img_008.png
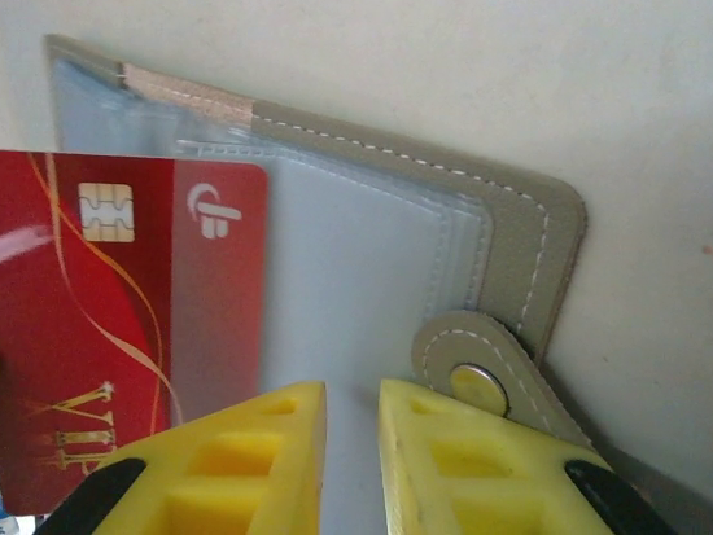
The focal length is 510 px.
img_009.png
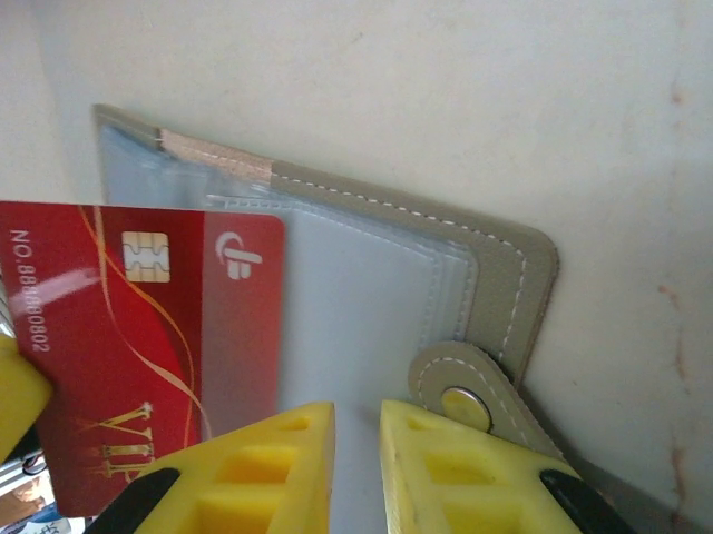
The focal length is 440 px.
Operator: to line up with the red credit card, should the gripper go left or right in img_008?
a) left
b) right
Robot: a
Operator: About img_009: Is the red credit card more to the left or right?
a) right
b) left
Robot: b
